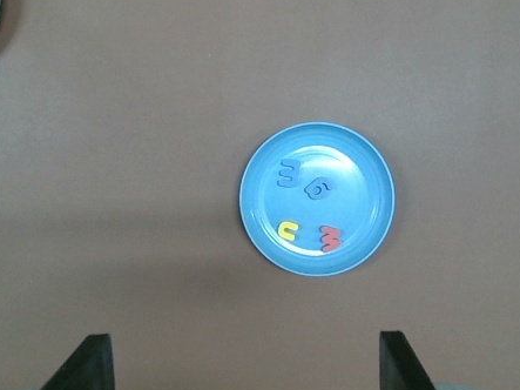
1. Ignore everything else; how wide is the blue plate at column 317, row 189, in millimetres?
196 millimetres wide.
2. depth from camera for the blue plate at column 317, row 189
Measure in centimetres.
Around 59.6 centimetres.
